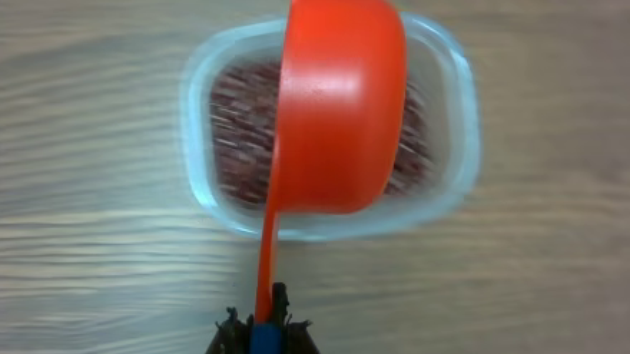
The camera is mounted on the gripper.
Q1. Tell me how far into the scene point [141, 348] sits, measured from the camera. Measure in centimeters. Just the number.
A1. 30.6

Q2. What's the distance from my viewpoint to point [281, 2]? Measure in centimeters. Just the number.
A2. 32.2

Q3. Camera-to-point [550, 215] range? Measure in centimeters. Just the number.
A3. 35.1

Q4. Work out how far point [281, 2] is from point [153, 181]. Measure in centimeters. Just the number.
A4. 15.2

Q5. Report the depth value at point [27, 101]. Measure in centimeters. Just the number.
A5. 29.6

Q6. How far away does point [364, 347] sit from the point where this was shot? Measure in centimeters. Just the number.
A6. 32.9

